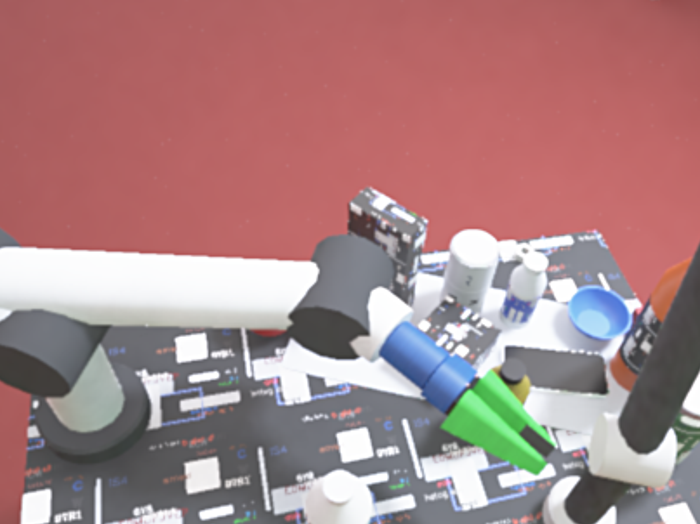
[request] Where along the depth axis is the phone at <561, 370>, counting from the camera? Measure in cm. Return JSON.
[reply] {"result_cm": 89.4}
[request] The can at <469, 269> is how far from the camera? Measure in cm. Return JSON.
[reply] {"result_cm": 87.2}
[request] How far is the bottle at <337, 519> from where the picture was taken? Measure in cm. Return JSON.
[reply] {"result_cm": 64.2}
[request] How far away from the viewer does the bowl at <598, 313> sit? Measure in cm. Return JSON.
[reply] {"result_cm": 96.6}
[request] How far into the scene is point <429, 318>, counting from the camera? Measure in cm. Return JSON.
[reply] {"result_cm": 89.9}
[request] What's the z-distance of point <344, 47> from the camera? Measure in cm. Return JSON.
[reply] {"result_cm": 253.4}
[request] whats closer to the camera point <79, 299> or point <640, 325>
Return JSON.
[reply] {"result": "point <79, 299>"}
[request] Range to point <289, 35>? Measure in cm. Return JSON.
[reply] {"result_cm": 256.5}
